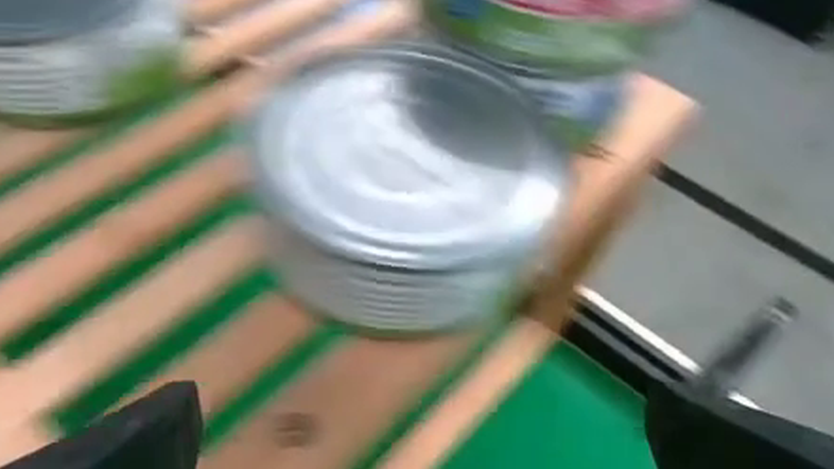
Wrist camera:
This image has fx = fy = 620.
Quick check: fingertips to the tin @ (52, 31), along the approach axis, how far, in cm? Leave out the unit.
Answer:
9.7
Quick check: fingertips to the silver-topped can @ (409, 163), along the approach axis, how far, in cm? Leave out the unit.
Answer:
6.2
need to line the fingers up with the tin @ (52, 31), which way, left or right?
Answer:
left
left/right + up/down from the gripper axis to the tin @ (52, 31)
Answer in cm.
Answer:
left by 10.2, then up by 6.7
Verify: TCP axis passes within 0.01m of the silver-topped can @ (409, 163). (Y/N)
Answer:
N.
